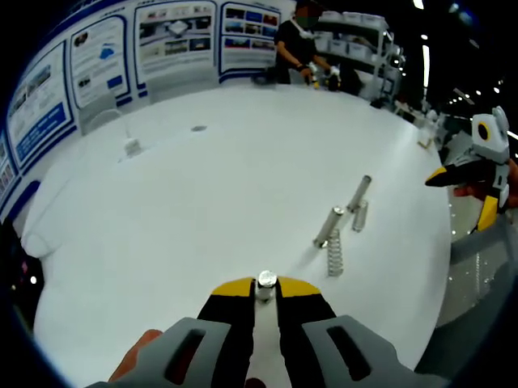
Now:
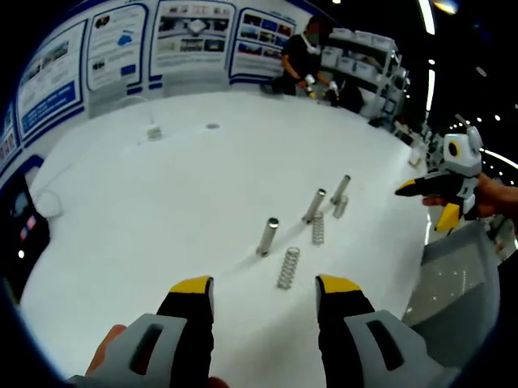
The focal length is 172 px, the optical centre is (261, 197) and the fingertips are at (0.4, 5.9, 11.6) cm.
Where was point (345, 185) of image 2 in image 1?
[365, 188]
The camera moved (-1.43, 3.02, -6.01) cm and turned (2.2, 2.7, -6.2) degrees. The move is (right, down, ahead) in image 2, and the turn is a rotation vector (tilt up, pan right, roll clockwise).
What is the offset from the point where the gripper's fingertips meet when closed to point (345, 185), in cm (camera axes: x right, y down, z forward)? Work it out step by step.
Same point in image 1: (365, 188)
Lens distortion: too large to triangulate
Estimated depth ≈ 25.8 cm
Right of the camera ≈ 13.7 cm
Down from the camera ≈ -2.0 cm
Offset = (right, down, depth) − fingertips = (13.7, -2.0, 25.8) − (0.4, 5.9, 11.6) = (13.3, -7.9, 14.2) cm
Between the fingers? no
